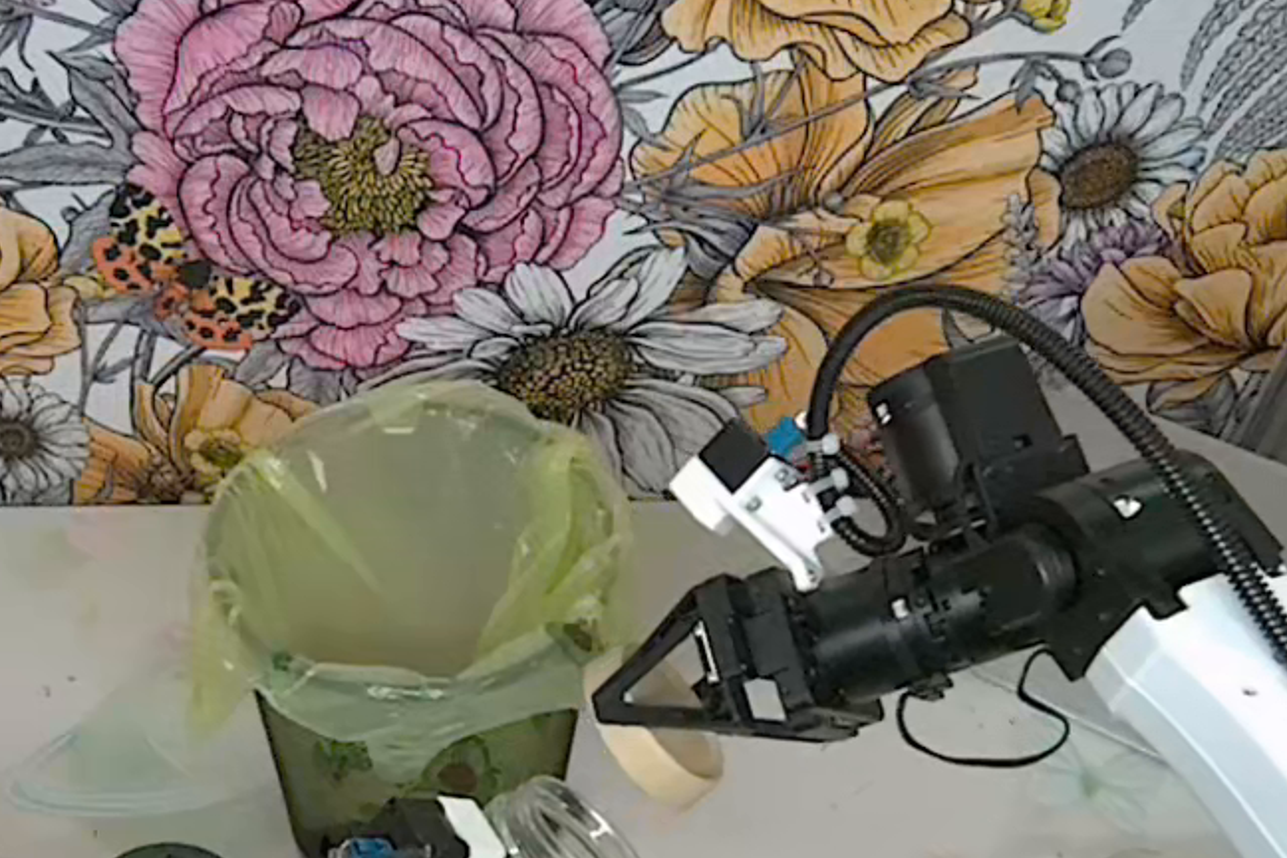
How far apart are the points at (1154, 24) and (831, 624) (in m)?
0.570
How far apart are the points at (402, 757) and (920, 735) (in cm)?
27.7
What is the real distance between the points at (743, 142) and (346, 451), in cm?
36.0
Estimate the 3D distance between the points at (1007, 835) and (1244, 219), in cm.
47.0
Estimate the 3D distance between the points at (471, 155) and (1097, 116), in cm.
42.2
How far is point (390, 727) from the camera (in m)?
0.793
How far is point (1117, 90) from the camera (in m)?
1.001
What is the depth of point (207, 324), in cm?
113.3
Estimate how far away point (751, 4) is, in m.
0.955
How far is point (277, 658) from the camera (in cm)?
79.7
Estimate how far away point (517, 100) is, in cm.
100.1
